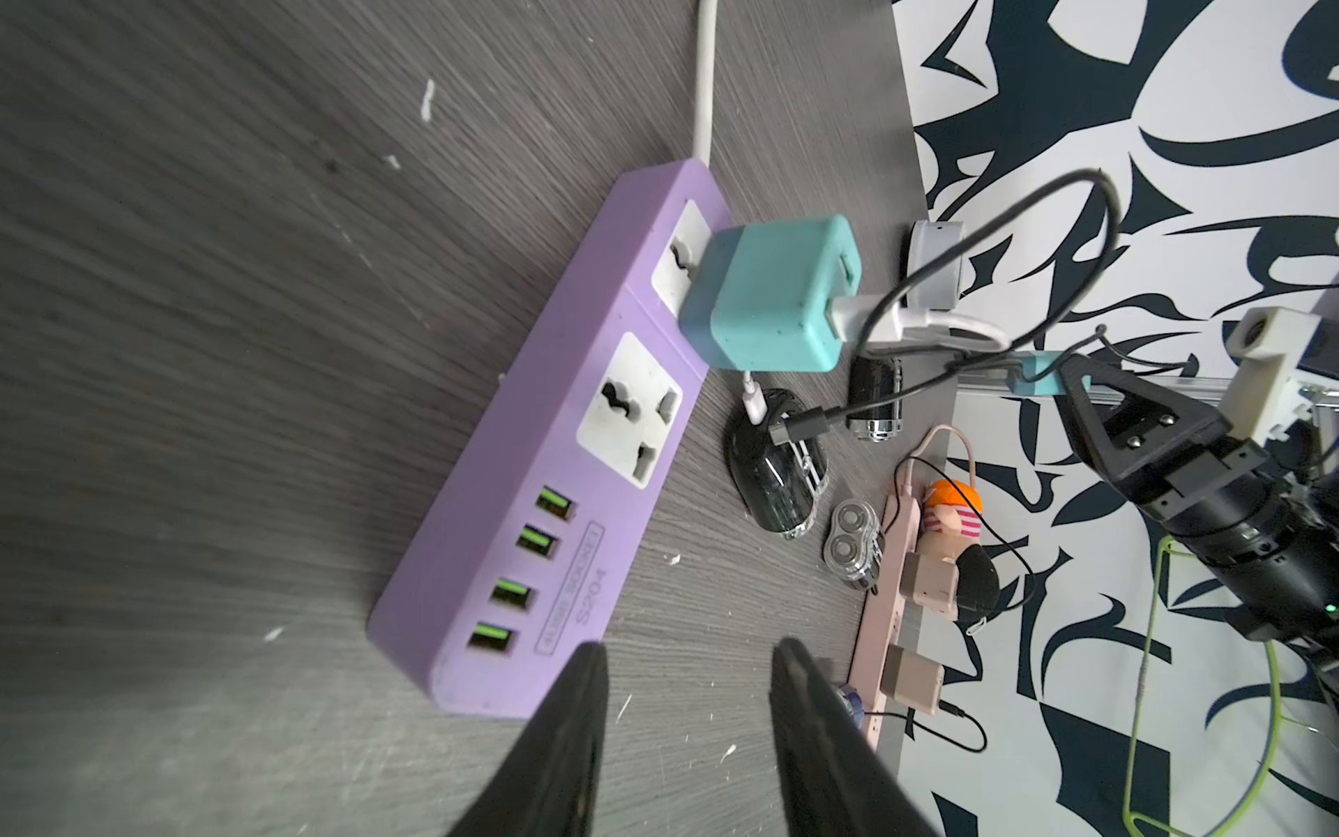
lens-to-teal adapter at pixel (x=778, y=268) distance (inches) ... 5.3
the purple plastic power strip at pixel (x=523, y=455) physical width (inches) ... 2.2
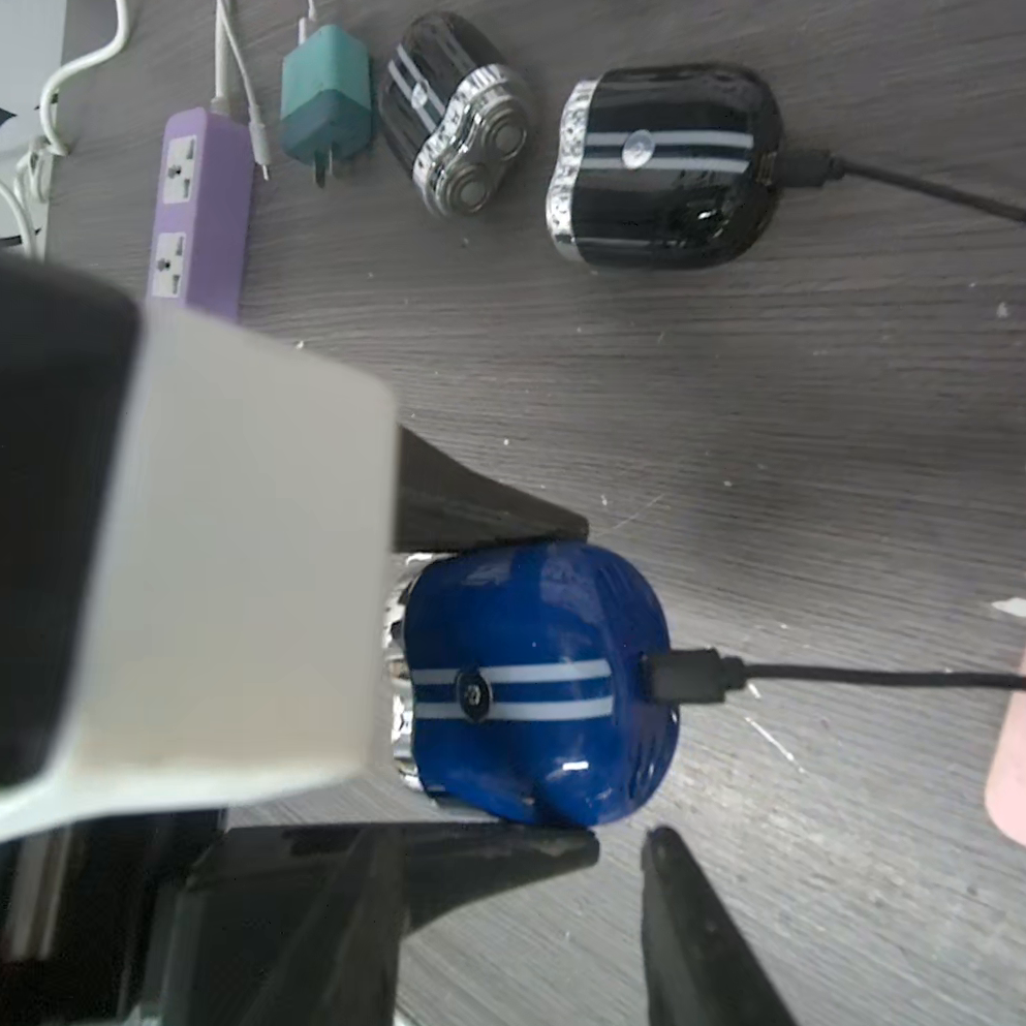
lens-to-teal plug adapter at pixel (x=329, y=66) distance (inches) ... 12.5
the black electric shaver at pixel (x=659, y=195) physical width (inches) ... 2.6
